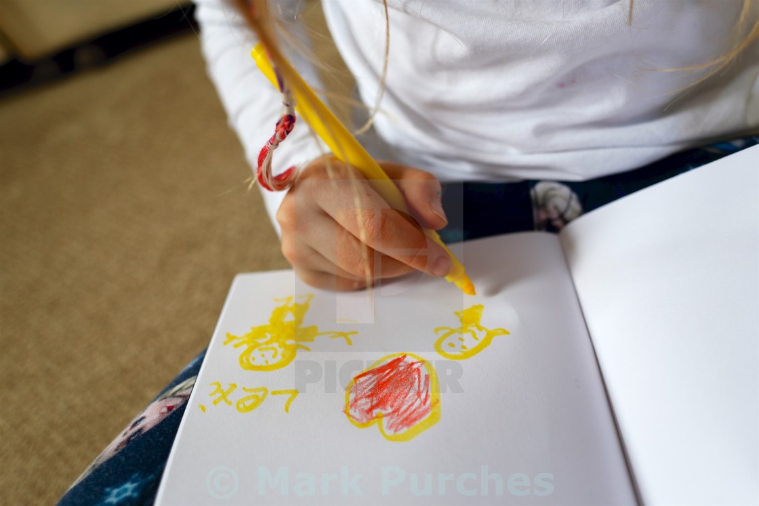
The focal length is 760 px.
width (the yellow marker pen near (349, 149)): 1 cm
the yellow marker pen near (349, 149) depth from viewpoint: 29 cm
